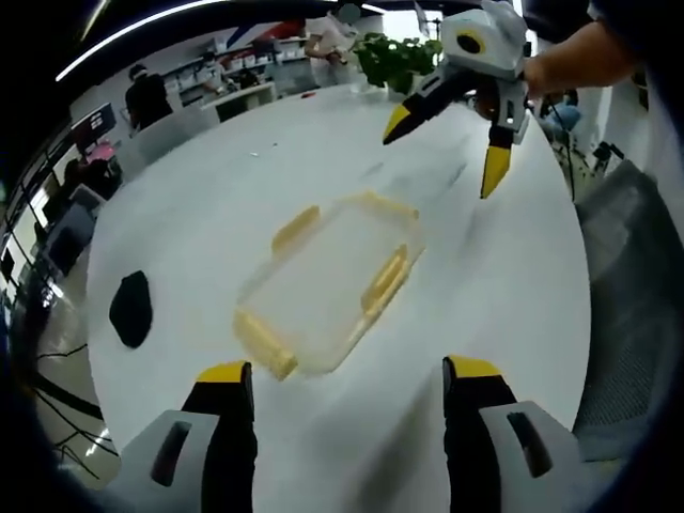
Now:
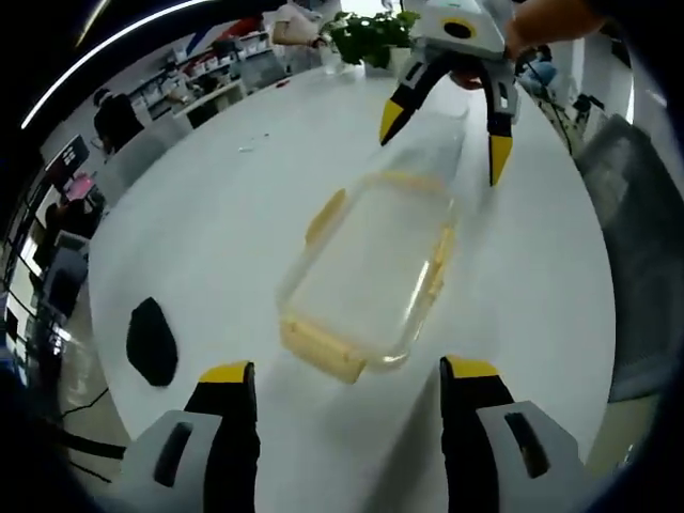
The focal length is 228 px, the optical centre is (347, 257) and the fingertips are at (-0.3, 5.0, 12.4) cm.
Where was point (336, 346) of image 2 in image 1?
[272, 343]
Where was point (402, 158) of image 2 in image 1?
[392, 183]
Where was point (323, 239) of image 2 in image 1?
[289, 251]
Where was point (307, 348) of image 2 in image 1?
[251, 341]
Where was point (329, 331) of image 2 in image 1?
[270, 329]
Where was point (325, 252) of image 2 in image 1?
[289, 263]
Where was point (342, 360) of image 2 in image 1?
[275, 356]
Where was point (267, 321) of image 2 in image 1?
[228, 312]
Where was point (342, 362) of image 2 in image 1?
[275, 358]
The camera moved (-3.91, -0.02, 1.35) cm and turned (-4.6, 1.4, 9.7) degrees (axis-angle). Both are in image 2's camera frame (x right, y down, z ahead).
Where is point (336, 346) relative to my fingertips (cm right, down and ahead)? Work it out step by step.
Match in image 1: (272, 343)
Lens distortion: too large to triangulate
Depth by eye ≈ 13.8 cm
Right of the camera ≈ -0.7 cm
Down from the camera ≈ 5.7 cm
Offset = (right, down, depth) - fingertips = (-0.7, 5.7, 13.8) - (-0.3, 5.0, 12.4) = (-0.4, 0.7, 1.4) cm
Is that point where the fingertips would close? maybe
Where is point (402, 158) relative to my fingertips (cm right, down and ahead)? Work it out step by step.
Match in image 1: (392, 183)
Lens distortion: too large to triangulate
Depth by eye ≈ 26.7 cm
Right of the camera ≈ 7.0 cm
Down from the camera ≈ -12.8 cm
Offset = (right, down, depth) - fingertips = (7.0, -12.8, 26.7) - (-0.3, 5.0, 12.4) = (7.3, -17.8, 14.3) cm
Is that point where the fingertips would close? no
